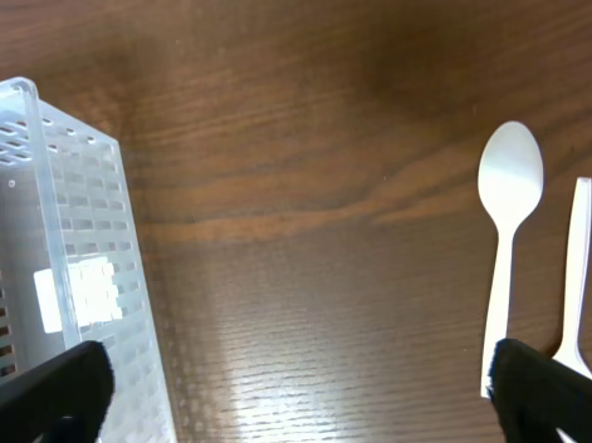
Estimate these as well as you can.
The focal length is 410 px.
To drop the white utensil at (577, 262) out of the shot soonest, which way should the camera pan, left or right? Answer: Left.
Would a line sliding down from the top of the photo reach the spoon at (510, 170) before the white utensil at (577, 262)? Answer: Yes.
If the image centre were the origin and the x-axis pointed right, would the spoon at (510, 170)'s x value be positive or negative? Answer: Positive.
